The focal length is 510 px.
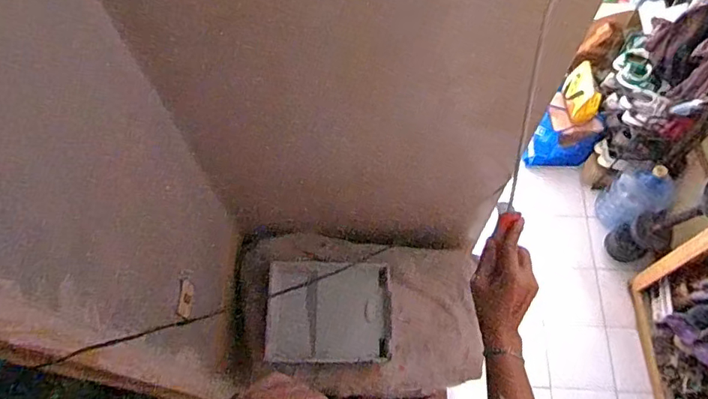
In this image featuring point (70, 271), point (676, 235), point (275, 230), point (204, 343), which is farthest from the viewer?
point (676, 235)

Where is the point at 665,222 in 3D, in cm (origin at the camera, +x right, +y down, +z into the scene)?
(129.3, 9.5, 211.3)

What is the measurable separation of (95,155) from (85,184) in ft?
0.14

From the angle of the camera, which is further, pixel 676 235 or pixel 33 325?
pixel 676 235

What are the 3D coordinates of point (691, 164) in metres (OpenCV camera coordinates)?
(1.321, -0.136, 1.990)

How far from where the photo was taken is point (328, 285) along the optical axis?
1.42 metres

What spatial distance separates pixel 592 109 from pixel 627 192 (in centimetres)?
40.6

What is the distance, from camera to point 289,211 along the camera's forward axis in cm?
135.3

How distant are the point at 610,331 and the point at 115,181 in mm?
2117

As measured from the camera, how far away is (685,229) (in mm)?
2040

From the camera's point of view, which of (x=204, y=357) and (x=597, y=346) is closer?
(x=204, y=357)

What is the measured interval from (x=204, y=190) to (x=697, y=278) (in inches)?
71.03

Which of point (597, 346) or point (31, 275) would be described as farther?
point (597, 346)

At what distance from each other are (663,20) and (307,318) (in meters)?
1.83

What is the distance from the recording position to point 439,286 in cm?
142.0

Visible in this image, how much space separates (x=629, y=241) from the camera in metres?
2.27

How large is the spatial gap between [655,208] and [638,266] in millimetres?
274

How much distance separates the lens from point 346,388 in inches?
54.78

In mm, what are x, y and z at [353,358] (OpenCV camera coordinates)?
(-1, 439, 1403)

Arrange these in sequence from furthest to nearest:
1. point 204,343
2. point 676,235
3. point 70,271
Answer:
point 676,235, point 204,343, point 70,271

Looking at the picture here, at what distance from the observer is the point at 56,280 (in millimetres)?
691

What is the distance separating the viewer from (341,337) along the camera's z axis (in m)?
1.41

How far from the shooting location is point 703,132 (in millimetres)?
1923
